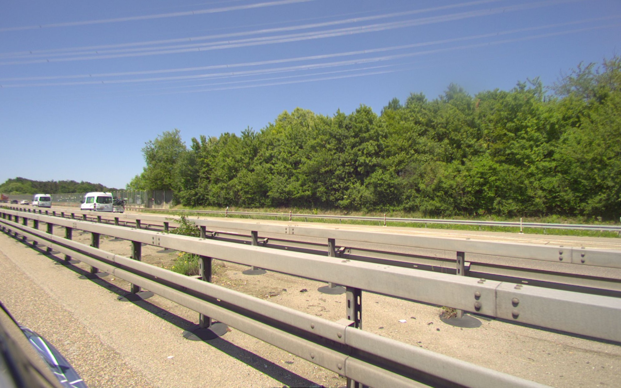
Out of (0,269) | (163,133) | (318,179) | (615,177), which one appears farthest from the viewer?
(163,133)

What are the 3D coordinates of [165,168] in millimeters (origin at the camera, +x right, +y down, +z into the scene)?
(-24786, -4155, 57028)

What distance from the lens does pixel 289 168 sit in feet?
134

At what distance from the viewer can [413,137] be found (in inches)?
1362

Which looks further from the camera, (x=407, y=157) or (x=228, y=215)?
(x=228, y=215)

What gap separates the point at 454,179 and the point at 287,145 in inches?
796

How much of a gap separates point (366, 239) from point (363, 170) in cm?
2103

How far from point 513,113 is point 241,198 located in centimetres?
3311

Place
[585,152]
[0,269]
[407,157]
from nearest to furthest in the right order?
[0,269] < [585,152] < [407,157]

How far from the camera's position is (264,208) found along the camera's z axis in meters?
42.7

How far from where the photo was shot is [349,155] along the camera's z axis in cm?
3576

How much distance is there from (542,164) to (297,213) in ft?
80.0

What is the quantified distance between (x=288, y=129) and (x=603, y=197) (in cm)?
3519

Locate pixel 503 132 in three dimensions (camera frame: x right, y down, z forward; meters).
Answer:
(17.70, -5.24, 28.95)

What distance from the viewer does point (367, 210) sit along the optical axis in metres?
34.5

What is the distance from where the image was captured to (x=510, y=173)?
91.7ft

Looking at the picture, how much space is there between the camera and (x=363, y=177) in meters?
35.9

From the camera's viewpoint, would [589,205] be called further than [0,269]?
Yes

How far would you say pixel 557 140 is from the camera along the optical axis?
29159 mm

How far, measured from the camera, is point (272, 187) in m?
41.7

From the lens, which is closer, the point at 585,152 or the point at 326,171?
the point at 585,152

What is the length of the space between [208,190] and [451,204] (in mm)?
33748

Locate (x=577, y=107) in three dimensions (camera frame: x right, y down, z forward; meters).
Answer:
(24.94, -7.63, 29.60)
